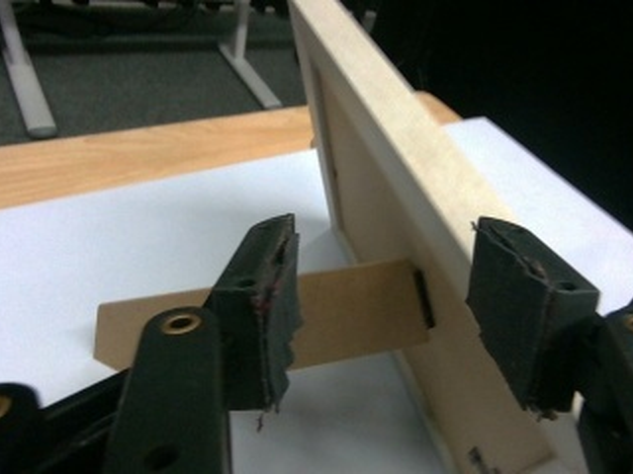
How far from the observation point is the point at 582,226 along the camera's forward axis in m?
0.470

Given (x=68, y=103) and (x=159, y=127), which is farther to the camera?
(x=68, y=103)

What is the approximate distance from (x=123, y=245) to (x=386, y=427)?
0.220m

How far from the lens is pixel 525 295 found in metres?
0.078

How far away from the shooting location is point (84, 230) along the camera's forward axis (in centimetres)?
31.8

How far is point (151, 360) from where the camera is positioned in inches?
2.49

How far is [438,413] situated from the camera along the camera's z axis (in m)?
0.255

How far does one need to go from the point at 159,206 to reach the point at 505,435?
0.948 feet

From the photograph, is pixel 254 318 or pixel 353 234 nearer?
pixel 254 318

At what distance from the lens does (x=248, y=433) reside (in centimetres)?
24.7

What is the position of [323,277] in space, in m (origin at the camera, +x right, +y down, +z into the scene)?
(0.003, 0.018, 0.196)

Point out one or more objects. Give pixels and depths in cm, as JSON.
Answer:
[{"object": "brown cardboard stand", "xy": [353, 309], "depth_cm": 19.8}]

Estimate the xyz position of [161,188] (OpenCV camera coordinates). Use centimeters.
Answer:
(-12.7, -4.0, 36.3)

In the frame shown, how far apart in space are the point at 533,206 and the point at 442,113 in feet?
0.691

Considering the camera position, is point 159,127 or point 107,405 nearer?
point 107,405

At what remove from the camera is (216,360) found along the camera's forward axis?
0.207ft

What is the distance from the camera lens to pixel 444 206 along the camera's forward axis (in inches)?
5.64

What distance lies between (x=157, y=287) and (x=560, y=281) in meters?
0.273
